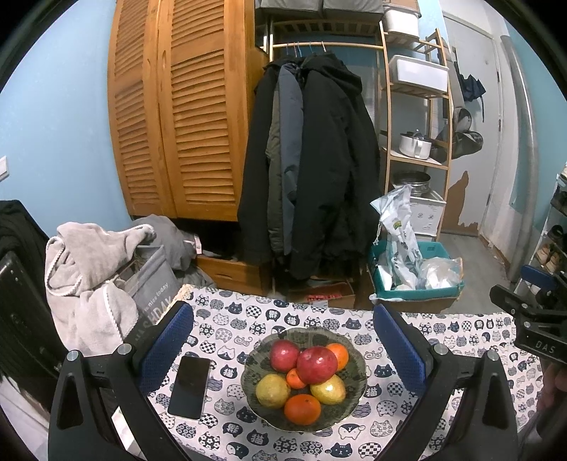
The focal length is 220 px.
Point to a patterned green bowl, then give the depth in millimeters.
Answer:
(253, 362), 426 millimeters

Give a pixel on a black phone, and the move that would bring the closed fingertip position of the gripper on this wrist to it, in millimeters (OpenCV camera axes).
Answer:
(189,386), offset (-195, 276, 221)

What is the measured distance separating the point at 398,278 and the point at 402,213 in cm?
22.9

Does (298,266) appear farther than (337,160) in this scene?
Yes

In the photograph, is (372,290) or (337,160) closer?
(337,160)

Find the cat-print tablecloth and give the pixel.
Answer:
(460, 354)

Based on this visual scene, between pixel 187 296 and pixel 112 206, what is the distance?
77.1cm

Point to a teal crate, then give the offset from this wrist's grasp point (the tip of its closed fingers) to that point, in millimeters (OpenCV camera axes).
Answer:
[414,280], offset (459, 108, 512)

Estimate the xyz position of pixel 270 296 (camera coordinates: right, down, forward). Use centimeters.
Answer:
(-5.8, 28.2, 105.6)

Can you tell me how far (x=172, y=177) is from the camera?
0.805 meters

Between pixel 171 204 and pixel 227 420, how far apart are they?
857 mm

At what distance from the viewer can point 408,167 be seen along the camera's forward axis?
0.960 m

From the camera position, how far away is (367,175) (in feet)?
2.100

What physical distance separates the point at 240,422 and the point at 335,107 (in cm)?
81.7

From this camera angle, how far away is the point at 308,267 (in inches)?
28.14

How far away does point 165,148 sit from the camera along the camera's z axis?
744 millimetres

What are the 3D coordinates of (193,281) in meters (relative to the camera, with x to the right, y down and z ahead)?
(-0.402, 0.189, 0.919)

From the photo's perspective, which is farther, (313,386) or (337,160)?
(337,160)

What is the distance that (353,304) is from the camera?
0.857 meters

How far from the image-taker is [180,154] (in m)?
0.749

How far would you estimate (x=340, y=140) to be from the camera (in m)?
0.582
